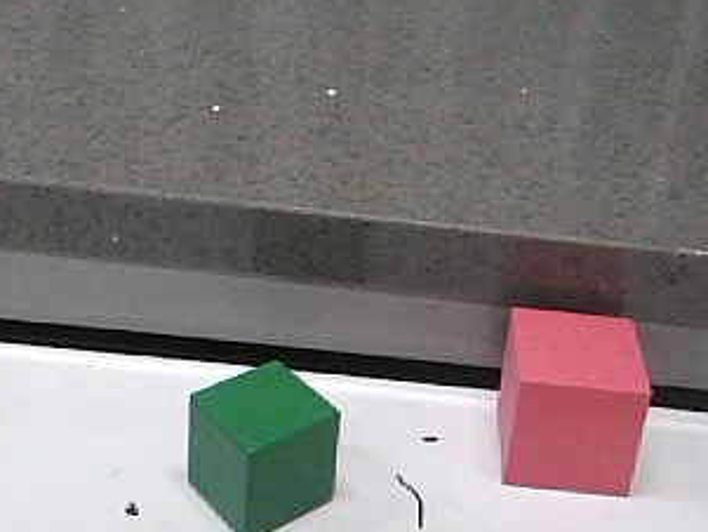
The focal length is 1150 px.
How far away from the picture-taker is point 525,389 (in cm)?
51.8

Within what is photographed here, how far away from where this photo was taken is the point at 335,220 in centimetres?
56.5

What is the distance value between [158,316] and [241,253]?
62 mm

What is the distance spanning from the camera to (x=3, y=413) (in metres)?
0.567

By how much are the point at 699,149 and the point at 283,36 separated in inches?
11.15

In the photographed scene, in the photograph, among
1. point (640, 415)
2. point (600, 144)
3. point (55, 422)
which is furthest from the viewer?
point (600, 144)

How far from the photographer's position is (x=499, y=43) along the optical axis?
31.22 inches

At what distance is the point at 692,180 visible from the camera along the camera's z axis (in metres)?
0.627

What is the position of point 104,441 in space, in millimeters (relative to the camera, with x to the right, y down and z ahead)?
(-117, 82, 553)

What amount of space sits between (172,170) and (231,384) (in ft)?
0.428

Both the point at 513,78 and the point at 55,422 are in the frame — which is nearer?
the point at 55,422

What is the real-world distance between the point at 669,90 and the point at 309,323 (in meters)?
0.302

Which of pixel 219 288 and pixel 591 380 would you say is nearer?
pixel 591 380

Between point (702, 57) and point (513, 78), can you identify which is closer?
point (513, 78)

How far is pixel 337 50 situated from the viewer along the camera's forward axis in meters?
0.754

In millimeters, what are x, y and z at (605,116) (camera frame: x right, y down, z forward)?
(153, -91, 692)

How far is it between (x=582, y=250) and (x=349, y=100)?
193 mm

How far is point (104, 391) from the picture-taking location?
0.583m

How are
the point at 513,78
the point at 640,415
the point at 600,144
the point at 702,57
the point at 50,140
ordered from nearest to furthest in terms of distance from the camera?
1. the point at 640,415
2. the point at 50,140
3. the point at 600,144
4. the point at 513,78
5. the point at 702,57

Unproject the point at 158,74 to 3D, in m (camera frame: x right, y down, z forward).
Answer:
(-0.118, -0.116, 0.695)

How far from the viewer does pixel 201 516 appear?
51.5 cm

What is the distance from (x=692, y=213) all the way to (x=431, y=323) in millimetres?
147

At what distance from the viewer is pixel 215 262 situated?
0.586m
